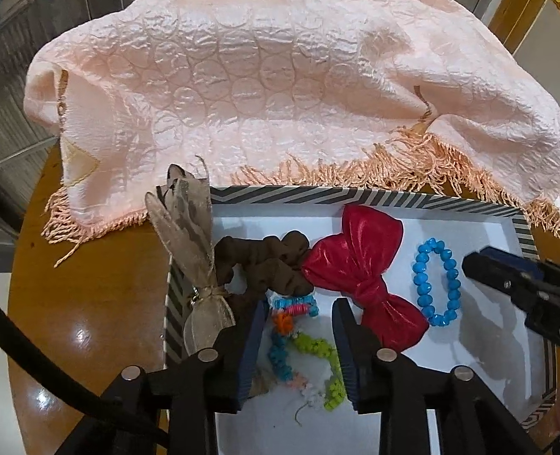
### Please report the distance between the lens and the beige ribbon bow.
Approximately 0.122 meters.

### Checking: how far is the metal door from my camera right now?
This photo doesn't show any metal door.

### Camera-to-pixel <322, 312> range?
Approximately 0.167 meters.

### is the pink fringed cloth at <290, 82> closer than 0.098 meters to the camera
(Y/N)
N.

